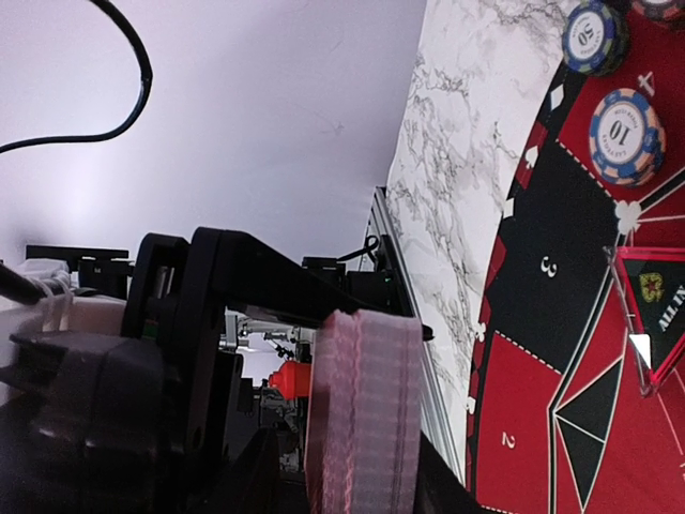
How far from the surface at (351,468) is the surface at (276,297)? I need it in centimetres. Return JSON.

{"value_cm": 5.8}

Depth to the surface at (565,292), please. I need it in centimetres. Return JSON.

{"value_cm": 17.3}

Distance of the surface at (626,169) from the lens? I need it in centimetres. Return JSON.

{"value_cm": 11.8}

